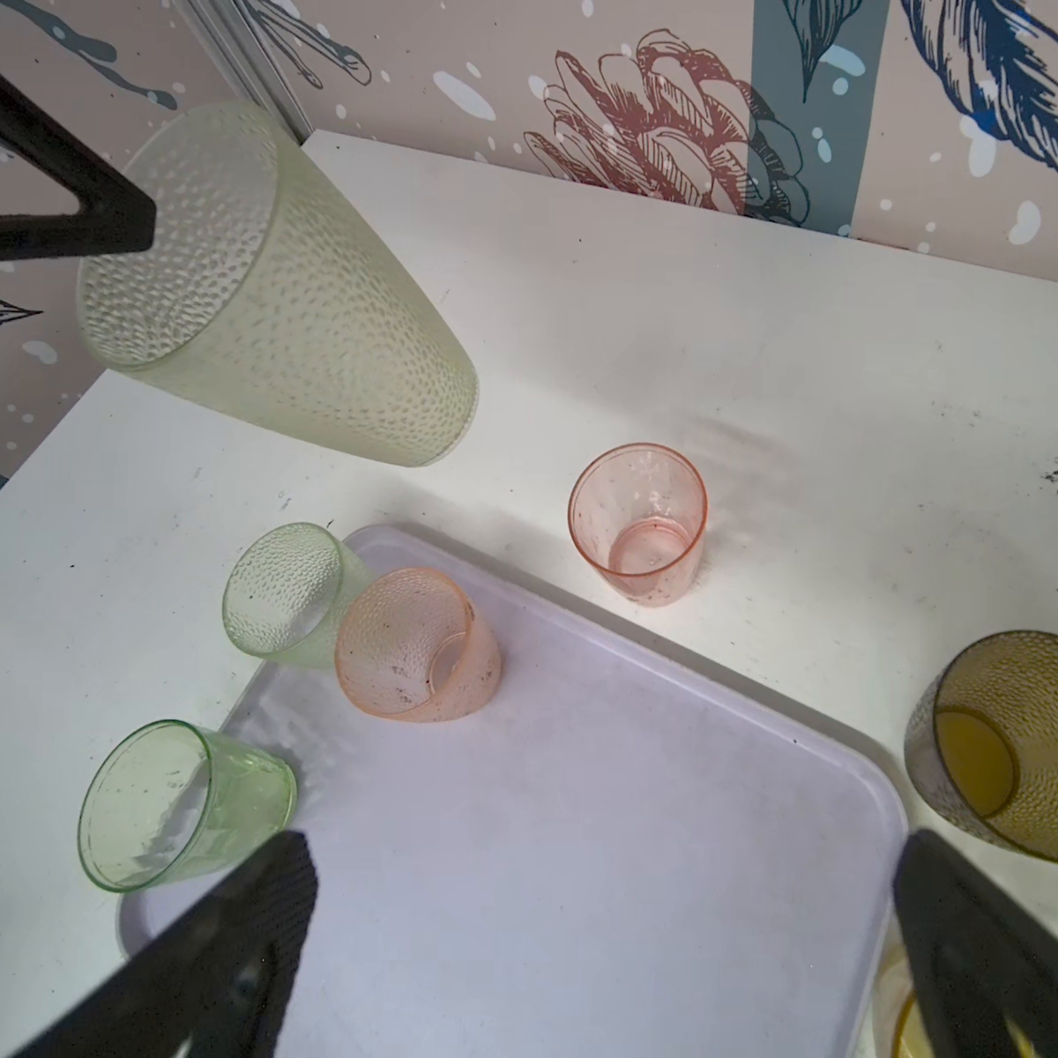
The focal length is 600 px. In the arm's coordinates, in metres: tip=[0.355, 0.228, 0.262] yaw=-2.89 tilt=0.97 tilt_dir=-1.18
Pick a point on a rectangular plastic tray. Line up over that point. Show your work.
Rectangular plastic tray: pixel (604, 865)
Spot straight below the gripper: (699, 856)
Error right in the image ≈ -0.050 m
Error up in the image ≈ -0.003 m
Image right, in the arm's axes = (cos(yaw), sin(yaw)) = (cos(-2.89), sin(-2.89)) = (-0.969, -0.249)
Image up, in the arm's axes = (-sin(yaw), cos(yaw)) = (0.249, -0.969)
Move = error right × image right + error up × image up = -0.050 × (-0.969, -0.249) + (-0.003) × (0.249, -0.969) = (0.048, 0.015) m
Target = tip + move = (0.355, 0.228) + (0.048, 0.015) = (0.403, 0.243) m
Length of the move = √(0.048² + 0.015²) = 0.050 m
Lined up to begin with (within 0.02 m)? 0.050 ≥ 0.02, so no
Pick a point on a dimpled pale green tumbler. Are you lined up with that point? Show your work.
Dimpled pale green tumbler: pixel (269, 314)
Spot straight below the gripper: (699, 856)
Error right in the image ≈ -0.087 m
Error up in the image ≈ 0.122 m
Image right, in the arm's axes = (cos(yaw), sin(yaw)) = (cos(-2.89), sin(-2.89)) = (-0.969, -0.249)
Image up, in the arm's axes = (-sin(yaw), cos(yaw)) = (0.249, -0.969)
Move = error right × image right + error up × image up = -0.087 × (-0.969, -0.249) + 0.122 × (0.249, -0.969) = (0.115, -0.097) m
Target = tip + move = (0.355, 0.228) + (0.115, -0.097) = (0.470, 0.131) m
Length of the move = √(0.115² + (-0.097)²) = 0.150 m
Lined up (within 0.02 m)? 0.150 ≥ 0.02, so no
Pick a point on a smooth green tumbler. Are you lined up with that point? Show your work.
Smooth green tumbler: pixel (187, 765)
Spot straight below the gripper: (699, 856)
Error right in the image ≈ -0.294 m
Error up in the image ≈ 0.048 m
Image right, in the arm's axes = (cos(yaw), sin(yaw)) = (cos(-2.89), sin(-2.89)) = (-0.969, -0.249)
Image up, in the arm's axes = (-sin(yaw), cos(yaw)) = (0.249, -0.969)
Move = error right × image right + error up × image up = -0.294 × (-0.969, -0.249) + 0.048 × (0.249, -0.969) = (0.297, 0.027) m
Target = tip + move = (0.355, 0.228) + (0.297, 0.027) = (0.652, 0.255) m
Length of the move = √(0.297² + 0.027²) = 0.298 m
Lined up (within 0.02 m)? 0.298 ≥ 0.02, so no
